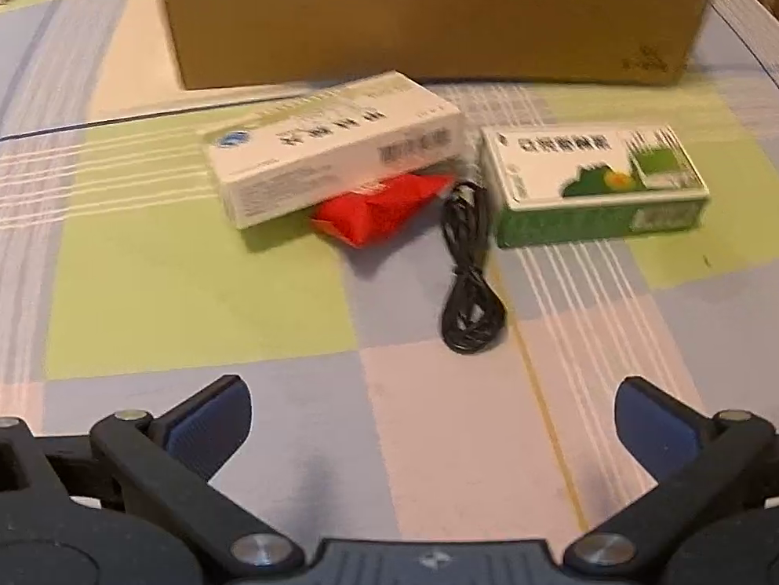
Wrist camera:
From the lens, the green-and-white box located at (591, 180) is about 0.28 metres away.
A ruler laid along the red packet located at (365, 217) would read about 0.07 metres.
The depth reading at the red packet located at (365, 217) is 0.26 metres.
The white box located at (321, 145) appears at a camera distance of 0.26 metres.
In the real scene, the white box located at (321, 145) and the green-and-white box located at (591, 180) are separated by 0.13 metres, point to point.
